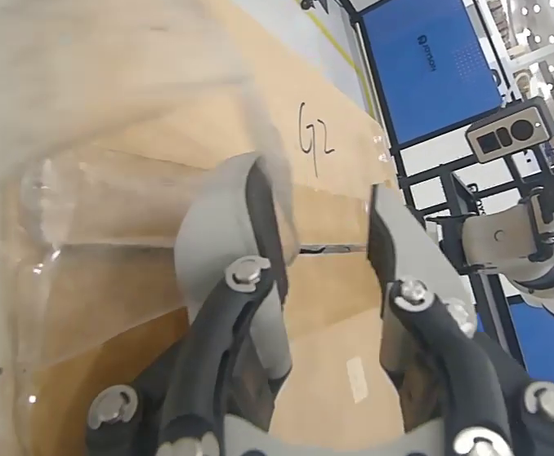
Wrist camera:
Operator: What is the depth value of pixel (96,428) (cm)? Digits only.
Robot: 7.6
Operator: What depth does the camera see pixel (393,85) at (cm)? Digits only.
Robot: 339.2
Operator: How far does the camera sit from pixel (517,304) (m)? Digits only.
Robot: 2.610
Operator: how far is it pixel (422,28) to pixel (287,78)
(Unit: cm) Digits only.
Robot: 377.8
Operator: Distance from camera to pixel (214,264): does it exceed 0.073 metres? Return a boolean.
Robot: true
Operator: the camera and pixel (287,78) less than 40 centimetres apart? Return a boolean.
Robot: true
